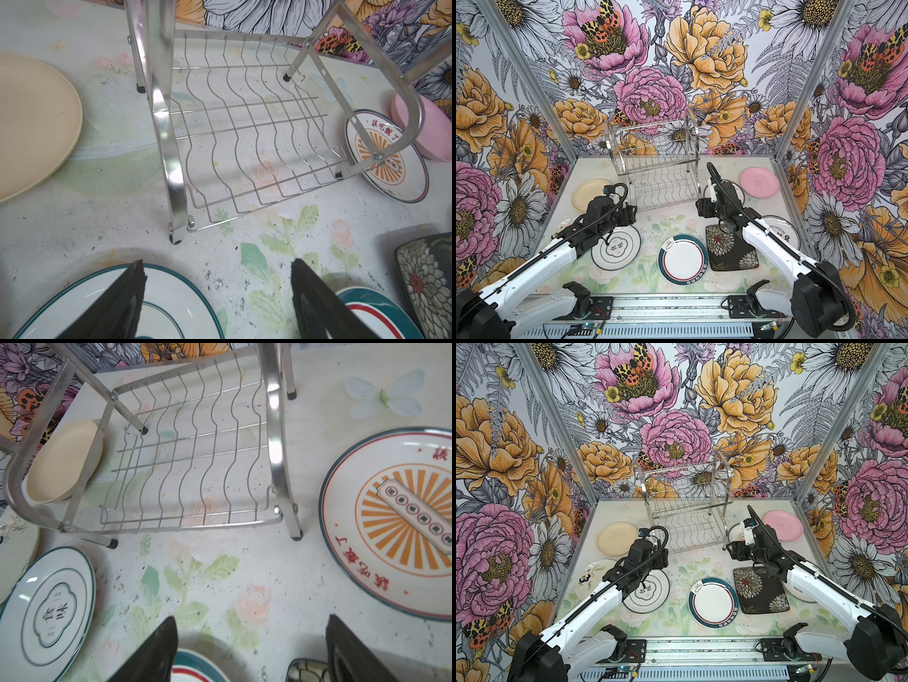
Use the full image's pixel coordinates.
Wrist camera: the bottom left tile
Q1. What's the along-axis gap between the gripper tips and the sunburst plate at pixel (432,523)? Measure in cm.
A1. 13 cm

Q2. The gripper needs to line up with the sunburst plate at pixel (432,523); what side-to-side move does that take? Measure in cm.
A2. 20 cm right

